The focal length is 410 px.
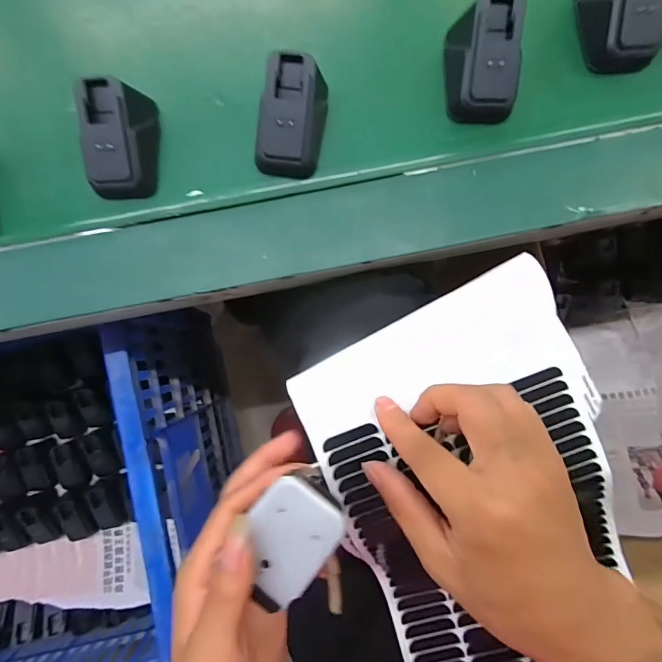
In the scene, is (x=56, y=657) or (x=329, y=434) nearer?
(x=329, y=434)

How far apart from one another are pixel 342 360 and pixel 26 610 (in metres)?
0.686

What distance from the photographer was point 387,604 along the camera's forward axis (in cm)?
32.8

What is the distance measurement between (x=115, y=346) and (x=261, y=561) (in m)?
0.220

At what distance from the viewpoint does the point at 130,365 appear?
346 mm

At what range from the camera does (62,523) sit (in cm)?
55.8

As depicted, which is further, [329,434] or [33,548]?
[33,548]

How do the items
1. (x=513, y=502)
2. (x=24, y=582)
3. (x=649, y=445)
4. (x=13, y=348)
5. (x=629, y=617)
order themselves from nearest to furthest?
1. (x=513, y=502)
2. (x=629, y=617)
3. (x=13, y=348)
4. (x=24, y=582)
5. (x=649, y=445)

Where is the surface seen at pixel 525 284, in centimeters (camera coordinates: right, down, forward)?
(11.5, -2.9, 25.1)

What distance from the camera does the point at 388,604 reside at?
0.328 meters

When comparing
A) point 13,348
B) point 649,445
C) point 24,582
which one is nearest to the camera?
point 13,348

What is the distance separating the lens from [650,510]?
2.283ft

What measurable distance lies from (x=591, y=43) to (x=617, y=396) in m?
0.589

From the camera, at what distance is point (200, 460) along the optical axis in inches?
20.09

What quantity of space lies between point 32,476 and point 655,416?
0.941 m

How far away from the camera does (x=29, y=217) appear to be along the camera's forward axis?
93.5cm

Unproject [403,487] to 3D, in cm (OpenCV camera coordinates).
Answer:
(3.9, 8.7, 23.9)

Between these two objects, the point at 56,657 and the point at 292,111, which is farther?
the point at 56,657

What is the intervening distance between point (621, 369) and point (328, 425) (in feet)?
2.129

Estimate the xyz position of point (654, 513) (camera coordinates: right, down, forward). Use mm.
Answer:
(499, 280, 694)

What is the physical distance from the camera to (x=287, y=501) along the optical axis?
21.4 centimetres

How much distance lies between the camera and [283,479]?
0.698 ft

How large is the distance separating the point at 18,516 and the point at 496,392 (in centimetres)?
65.3
